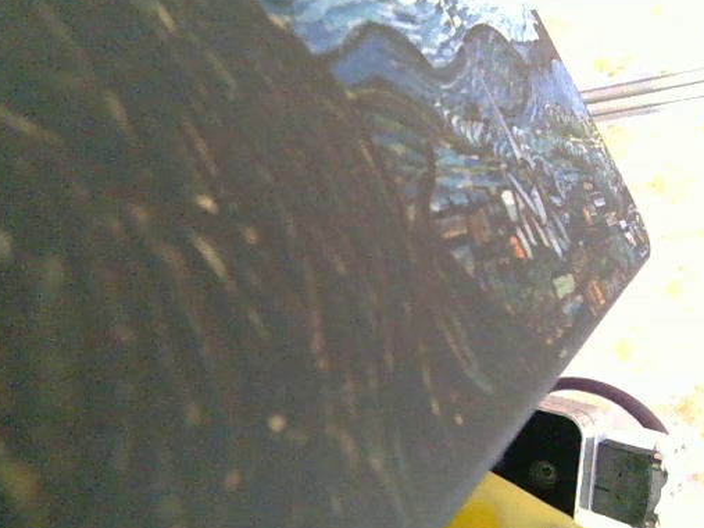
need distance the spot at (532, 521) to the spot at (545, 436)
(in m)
~0.120 m.
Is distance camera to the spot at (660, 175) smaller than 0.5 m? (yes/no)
No.
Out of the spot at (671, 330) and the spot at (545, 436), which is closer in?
The spot at (545, 436).
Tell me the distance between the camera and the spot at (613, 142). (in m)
~0.748 m.
